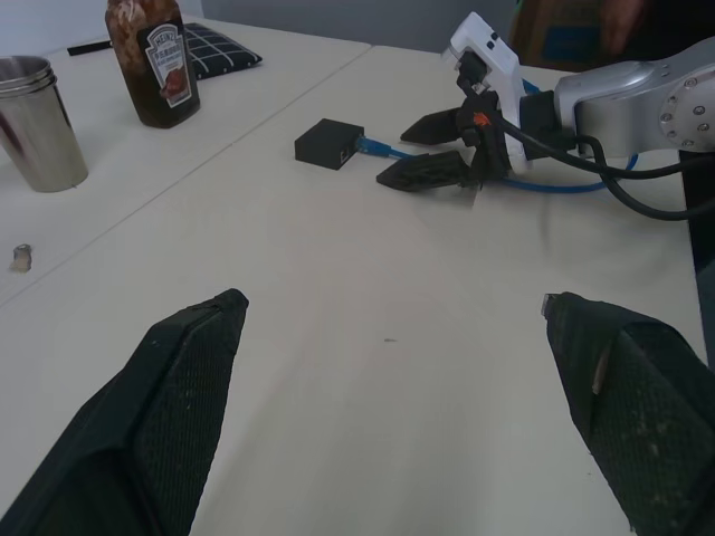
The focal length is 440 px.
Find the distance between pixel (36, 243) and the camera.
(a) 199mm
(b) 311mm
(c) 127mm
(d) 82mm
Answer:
b
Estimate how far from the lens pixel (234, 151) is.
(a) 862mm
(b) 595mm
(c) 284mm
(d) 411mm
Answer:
d
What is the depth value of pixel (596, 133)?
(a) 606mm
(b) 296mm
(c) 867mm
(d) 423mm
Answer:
b
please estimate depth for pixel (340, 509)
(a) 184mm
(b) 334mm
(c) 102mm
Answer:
a
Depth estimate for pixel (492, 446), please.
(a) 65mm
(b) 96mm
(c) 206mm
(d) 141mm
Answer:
c
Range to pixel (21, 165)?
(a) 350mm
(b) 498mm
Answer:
a
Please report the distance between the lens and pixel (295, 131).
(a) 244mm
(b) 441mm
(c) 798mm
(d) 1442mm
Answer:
b
